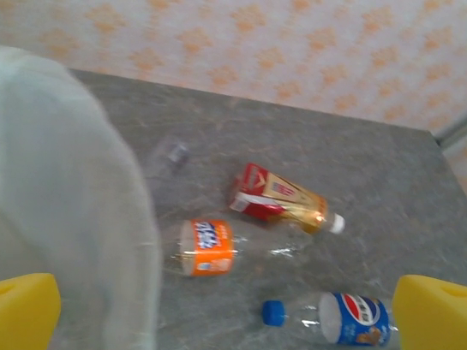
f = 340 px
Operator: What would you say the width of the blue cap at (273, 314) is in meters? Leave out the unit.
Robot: 0.030
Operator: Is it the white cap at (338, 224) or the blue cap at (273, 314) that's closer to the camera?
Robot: blue cap
